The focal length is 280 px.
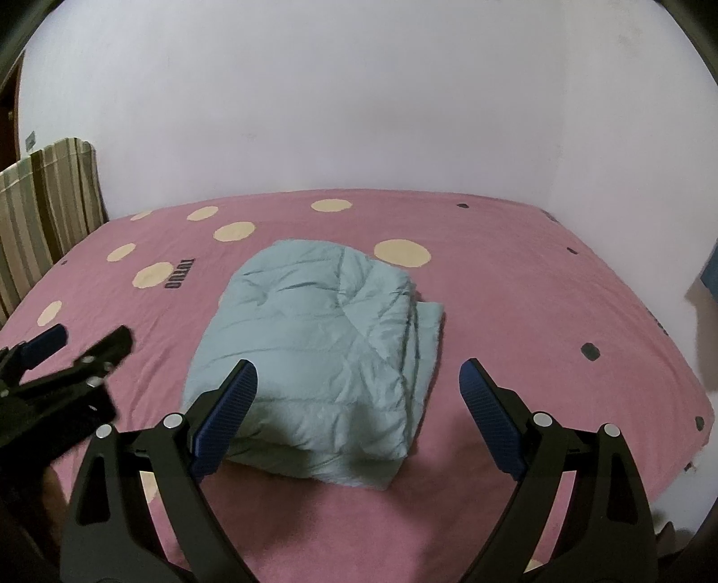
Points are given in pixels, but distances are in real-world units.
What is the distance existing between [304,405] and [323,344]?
59 mm

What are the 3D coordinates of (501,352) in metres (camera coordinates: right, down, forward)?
(0.185, 0.076, 0.322)

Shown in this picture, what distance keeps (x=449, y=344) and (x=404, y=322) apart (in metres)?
0.096

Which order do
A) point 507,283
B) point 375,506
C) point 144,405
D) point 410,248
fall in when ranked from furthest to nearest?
1. point 410,248
2. point 507,283
3. point 144,405
4. point 375,506

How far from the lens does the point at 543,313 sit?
15.05 inches

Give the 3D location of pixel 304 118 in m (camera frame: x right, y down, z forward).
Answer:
(-0.160, -0.521, 0.703)

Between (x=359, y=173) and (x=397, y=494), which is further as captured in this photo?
(x=359, y=173)

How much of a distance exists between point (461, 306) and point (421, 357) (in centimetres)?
14.6

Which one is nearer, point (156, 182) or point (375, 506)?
point (375, 506)

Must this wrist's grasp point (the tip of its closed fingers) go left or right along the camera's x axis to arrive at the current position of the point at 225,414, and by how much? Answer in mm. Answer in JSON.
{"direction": "left", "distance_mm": 43}

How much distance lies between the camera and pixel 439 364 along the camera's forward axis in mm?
313

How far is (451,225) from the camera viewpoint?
633mm

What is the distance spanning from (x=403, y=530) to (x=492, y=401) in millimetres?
181

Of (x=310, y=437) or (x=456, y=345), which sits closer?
(x=310, y=437)

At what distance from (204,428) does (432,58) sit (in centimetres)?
92.4

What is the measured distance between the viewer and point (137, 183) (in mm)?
774

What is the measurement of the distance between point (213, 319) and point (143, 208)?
3.131ft

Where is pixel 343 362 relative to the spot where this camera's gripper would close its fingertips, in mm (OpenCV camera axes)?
(-12, 20, 96)

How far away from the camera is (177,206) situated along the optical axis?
2.695 feet

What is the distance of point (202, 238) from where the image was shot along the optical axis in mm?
591

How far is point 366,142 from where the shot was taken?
29.62 inches

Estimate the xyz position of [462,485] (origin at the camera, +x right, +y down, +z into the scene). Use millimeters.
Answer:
(95, 173, 194)

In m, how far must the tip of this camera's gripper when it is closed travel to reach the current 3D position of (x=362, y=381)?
0.093

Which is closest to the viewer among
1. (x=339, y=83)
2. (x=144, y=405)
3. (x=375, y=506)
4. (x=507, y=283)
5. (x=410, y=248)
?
(x=375, y=506)

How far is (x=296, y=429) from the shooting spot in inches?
7.42

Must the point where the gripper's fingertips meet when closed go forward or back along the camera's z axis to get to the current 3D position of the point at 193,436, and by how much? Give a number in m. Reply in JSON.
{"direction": "back", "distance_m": 0.069}

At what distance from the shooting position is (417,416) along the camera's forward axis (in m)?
0.253
